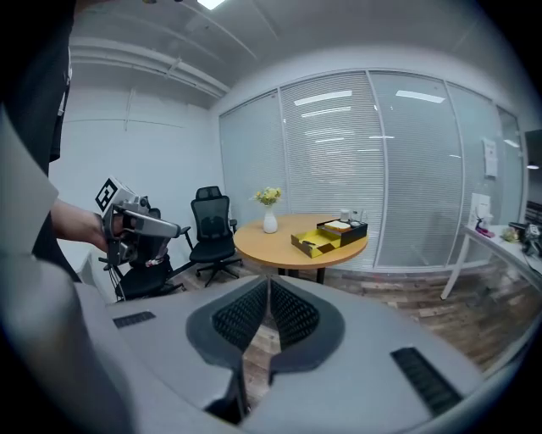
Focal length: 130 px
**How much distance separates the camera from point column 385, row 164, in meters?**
0.99 meters

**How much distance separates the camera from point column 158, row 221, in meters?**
0.17 meters

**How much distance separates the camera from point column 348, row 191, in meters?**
1.24 meters

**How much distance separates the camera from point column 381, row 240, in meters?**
1.16 meters

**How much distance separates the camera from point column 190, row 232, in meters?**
1.73 meters

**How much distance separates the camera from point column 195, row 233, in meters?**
1.79 meters

